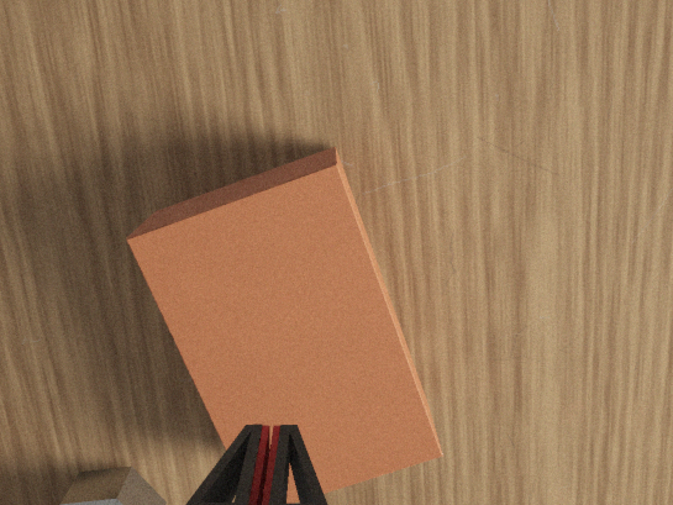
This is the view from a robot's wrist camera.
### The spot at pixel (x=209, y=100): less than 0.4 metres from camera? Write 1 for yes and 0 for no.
1

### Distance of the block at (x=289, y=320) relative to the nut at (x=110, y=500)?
roughly 0.092 metres

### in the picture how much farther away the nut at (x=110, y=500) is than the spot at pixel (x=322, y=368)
roughly 0.028 metres

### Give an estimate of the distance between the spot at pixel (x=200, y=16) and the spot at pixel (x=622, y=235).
roughly 0.145 metres

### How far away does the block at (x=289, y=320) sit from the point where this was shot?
roughly 0.177 metres

